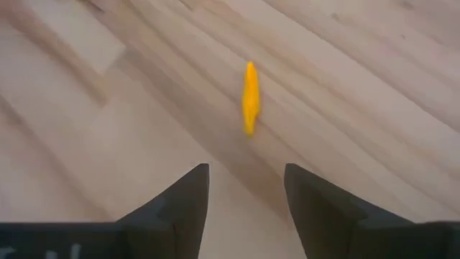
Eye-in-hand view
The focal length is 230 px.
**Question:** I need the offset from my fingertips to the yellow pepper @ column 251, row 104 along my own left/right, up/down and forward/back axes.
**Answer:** Right 9 mm / up 7 mm / forward 98 mm

